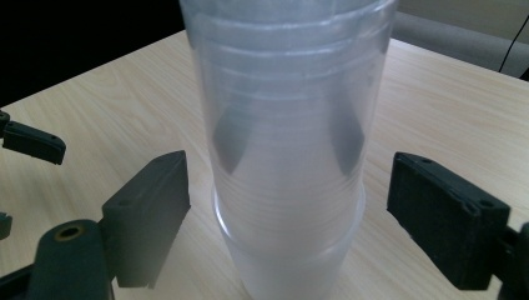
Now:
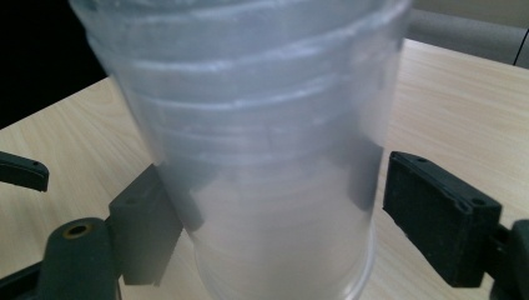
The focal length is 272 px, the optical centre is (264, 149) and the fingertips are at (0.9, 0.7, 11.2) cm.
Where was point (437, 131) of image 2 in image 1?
[421, 126]
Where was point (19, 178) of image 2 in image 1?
[36, 150]
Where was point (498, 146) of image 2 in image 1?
[474, 141]
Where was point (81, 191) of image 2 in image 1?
[89, 167]
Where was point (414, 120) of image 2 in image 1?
[401, 115]
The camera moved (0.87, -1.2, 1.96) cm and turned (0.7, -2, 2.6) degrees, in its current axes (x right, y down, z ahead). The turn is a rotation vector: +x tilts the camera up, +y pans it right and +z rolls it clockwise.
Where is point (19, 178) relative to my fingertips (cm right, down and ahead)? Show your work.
In image 1: (36, 150)
Lens distortion: small
With the camera's turn undone = (36, 150) rotated by (-0.7, 2, -2.6) degrees = (52, 163)
Shift in x = 52 - 19 = 33 px
Pixels from centre = 52 - 264 = -212 px
Depth = (focal length * move right - pixels from centre * move ahead) / shift = (272 * 0.87 - (-212) * 1.96) / 33 = (236.64 - (-415.52)) / 33 = 652.16 / 33 = 19.8 cm
Right of the camera ≈ -18.0 cm
Down from the camera ≈ 2.1 cm
From the fingertips = (right, down, depth) - fingertips = (-18.0, 2.1, 19.8) - (0.9, 0.7, 11.2) = (-18.9, 1.4, 8.6) cm
Is that point where the fingertips would close? no
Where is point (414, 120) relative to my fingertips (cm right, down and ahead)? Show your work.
In image 1: (401, 115)
Lens distortion: small
With the camera's turn undone = (401, 115) rotated by (-0.7, 2, -2.6) degrees = (411, 111)
Shift in y = 111 - 120 = -9 px, too small to triangulate
Depth by eye ≈ 26.9 cm
Right of the camera ≈ 15.0 cm
Down from the camera ≈ -2.9 cm
From the fingertips = (right, down, depth) - fingertips = (15.0, -2.9, 26.9) - (0.9, 0.7, 11.2) = (14.1, -3.6, 15.7) cm
Is that point where the fingertips would close? no
